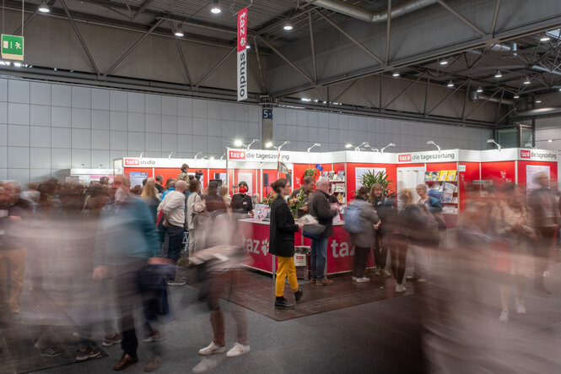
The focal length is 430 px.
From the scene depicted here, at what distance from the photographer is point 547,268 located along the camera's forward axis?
246 centimetres

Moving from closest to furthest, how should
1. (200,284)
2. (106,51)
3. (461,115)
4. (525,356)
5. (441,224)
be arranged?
(525,356), (200,284), (441,224), (106,51), (461,115)

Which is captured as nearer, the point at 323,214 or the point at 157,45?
the point at 323,214

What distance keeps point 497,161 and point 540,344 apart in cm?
1169

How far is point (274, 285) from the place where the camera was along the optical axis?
20.5 feet

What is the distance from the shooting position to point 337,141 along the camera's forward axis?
19391 millimetres

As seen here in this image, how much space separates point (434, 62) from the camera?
1786cm

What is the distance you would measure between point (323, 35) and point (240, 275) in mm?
10599

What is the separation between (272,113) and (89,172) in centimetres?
776

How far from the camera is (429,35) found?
11.0 m

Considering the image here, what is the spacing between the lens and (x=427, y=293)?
97.1 inches

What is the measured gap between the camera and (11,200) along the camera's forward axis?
159 inches

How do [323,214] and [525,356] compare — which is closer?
[525,356]

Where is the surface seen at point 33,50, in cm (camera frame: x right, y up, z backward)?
(-753, 416, -1296)

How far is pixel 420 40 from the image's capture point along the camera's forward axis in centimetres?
1125

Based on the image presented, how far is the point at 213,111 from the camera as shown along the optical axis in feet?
53.9

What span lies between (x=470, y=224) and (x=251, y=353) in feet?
7.23

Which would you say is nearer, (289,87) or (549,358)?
(549,358)

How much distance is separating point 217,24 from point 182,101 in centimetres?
313

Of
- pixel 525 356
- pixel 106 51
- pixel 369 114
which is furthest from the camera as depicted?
pixel 369 114

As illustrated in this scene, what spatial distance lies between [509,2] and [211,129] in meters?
10.7

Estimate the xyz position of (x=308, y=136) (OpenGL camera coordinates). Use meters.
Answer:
(1.22, 2.21, -18.61)

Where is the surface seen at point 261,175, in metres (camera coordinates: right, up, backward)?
(-0.56, 0.34, -12.33)
